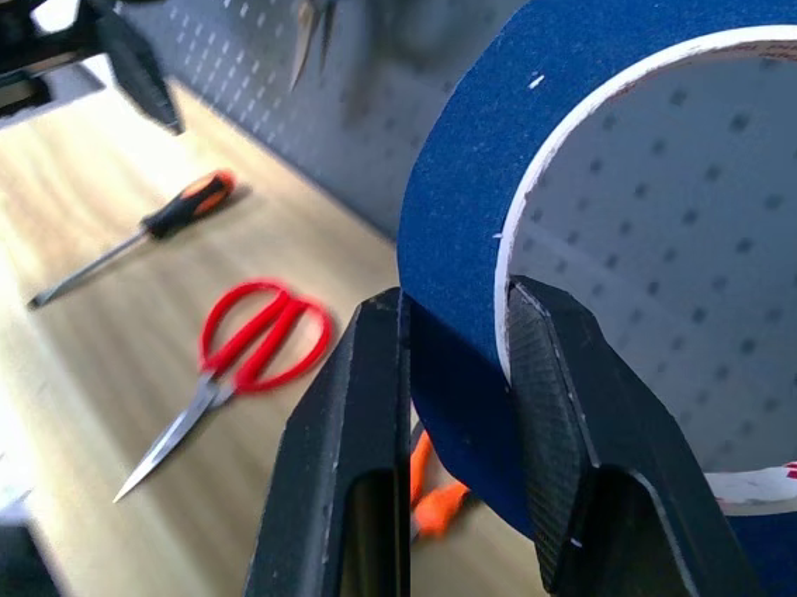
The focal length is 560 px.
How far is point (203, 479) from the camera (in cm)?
31.9
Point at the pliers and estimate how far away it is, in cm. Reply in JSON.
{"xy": [433, 509], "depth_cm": 29.8}
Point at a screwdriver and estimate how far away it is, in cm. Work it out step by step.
Position in the image: (203, 197)
Endpoints: (30, 300), (233, 178)
Span in the image = √((233 − 30)² + (300 − 178)²) = 237 px
Physical span ≈ 17.9 cm
Depth = focal length × physical span ÷ span in the image = 560 × 17.9 ÷ 237 = 42.3 cm
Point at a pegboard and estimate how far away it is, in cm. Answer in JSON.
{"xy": [352, 127], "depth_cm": 43.4}
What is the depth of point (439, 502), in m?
0.300
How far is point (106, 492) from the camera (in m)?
0.314
